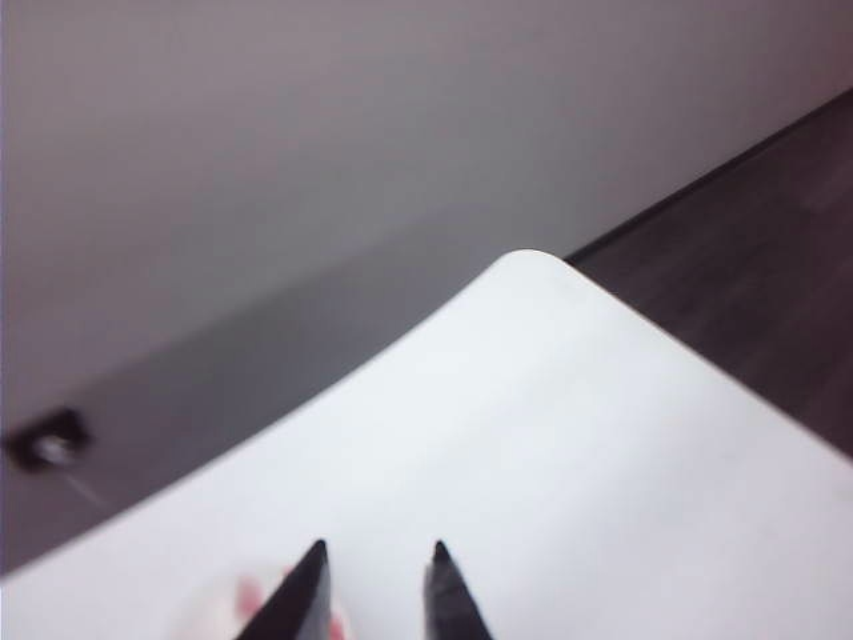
**lateral offset of the blurred dice at 220,611 from the gripper fingers (cm)? Round it.**
left 14

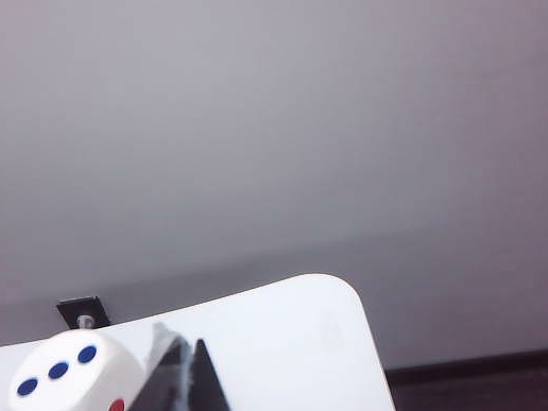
**lateral offset of the dice from the gripper fingers (cm)? Round it.**
left 11

